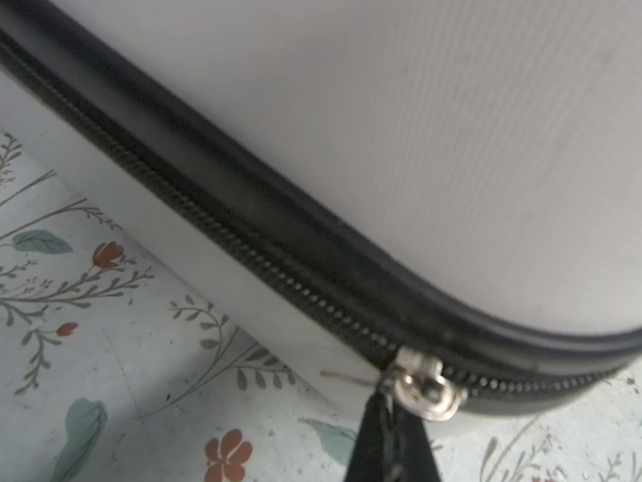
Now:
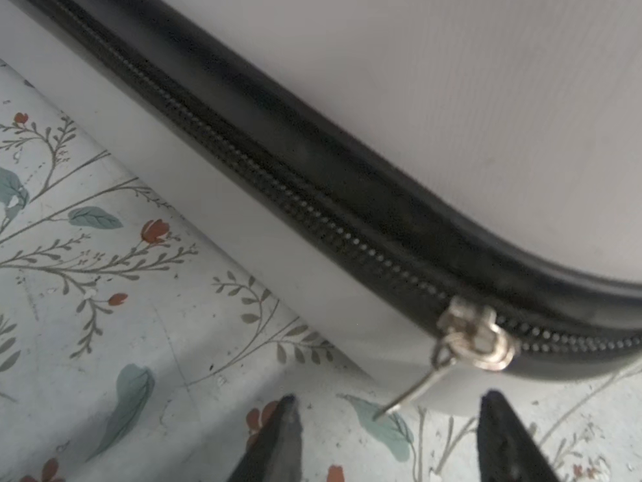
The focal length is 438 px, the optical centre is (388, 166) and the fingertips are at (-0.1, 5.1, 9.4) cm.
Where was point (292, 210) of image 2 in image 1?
[242, 257]
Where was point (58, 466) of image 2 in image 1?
out of view
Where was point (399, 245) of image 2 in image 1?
[349, 297]
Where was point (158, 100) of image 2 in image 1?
[98, 140]
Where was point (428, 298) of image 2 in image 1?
[378, 349]
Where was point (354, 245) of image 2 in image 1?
[304, 296]
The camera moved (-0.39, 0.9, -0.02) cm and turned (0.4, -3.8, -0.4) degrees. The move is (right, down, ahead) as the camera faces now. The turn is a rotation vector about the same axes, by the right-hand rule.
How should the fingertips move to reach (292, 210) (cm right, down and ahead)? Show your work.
Same point in image 1: (242, 257)
Lens distortion: small
Without the rotation = (242, 257) rotated by (-0.4, 3.8, 0.4) degrees = (273, 257)
Parallax in y = 257 − 210 = 47 px
Pixels from centre = 257 − 166 = 91 px
Depth = (focal length × move down − pixels from centre × move ahead) / parallax = (438 × 0.9 − 91 × (-0.02)) / 47 = (394.2 − (-1.82)) / 47 = 396.02 / 47 = 8.4 cm
Right of the camera = (x − centre x) × depth / focal length = (292 − 388) × 8.4 / 438 = -1.8 cm
Down from the camera = (y − centre y) × depth / focal length = (210 − 166) × 8.4 / 438 = 0.8 cm
From the fingertips = (right, down, depth) − fingertips = (-1.8, 0.8, 8.4) − (-0.1, 5.1, 9.4) = (-1.7, -4.3, -1.0) cm
Would closing now pinch that exact spot? no
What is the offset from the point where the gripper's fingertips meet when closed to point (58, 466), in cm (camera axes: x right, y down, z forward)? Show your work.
Same point in image 1: out of view, so can't triangulate
Estimated depth ≈ 14.0 cm
Right of the camera ≈ -10.6 cm
Down from the camera ≈ 9.0 cm
From the fingertips = (right, down, depth) − fingertips = (-10.6, 9.0, 14.0) − (-0.1, 5.1, 9.4) = (-10.5, 3.9, 4.6) cm
Would closing now pinch that exact spot? no
